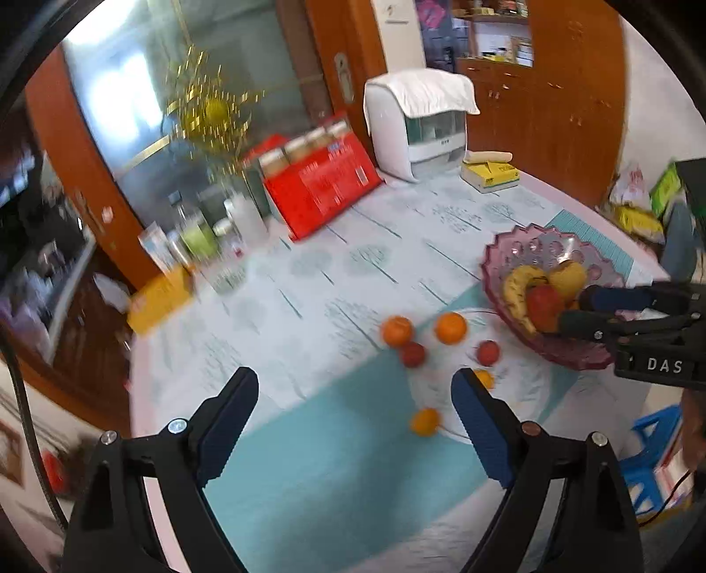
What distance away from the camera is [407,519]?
0.23 metres

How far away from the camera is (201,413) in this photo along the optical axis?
7.7 cm

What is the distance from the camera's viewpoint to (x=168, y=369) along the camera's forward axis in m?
0.43

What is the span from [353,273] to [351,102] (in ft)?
1.70

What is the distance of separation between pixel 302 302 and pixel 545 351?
381 millimetres

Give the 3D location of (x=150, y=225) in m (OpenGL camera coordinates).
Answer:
(-0.523, 0.189, -0.545)

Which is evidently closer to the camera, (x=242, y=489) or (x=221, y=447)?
(x=221, y=447)

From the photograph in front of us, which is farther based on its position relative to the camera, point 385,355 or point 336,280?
point 336,280

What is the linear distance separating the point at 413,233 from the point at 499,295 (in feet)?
0.79

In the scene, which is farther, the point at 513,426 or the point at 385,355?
the point at 385,355

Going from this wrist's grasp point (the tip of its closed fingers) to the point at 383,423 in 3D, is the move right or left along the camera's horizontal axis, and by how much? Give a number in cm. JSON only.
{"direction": "right", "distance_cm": 4.0}

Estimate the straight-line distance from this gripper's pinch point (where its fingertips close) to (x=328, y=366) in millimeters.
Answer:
258

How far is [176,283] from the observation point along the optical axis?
0.52 meters

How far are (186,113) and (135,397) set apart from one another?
2.109 ft

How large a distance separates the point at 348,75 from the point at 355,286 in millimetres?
596

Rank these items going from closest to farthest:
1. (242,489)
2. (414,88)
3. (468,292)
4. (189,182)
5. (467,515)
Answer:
1. (467,515)
2. (242,489)
3. (468,292)
4. (414,88)
5. (189,182)

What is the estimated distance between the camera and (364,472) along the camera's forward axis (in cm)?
27.5

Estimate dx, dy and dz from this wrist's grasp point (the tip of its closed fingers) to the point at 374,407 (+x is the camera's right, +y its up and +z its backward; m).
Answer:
(0.030, -0.105, -0.196)

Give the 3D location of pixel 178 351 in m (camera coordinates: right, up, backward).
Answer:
(-0.339, -0.103, -0.450)

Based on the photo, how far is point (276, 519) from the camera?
245mm

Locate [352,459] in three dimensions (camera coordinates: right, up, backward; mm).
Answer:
(2, -196, -288)

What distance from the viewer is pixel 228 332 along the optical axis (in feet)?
1.50

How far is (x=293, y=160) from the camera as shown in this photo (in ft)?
1.68

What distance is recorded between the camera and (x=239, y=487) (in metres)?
0.28

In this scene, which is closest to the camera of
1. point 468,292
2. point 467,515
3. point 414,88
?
point 467,515

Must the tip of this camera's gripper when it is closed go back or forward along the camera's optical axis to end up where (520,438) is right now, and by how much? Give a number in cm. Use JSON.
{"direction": "back", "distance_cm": 6.6}

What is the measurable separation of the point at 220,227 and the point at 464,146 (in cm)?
70.4
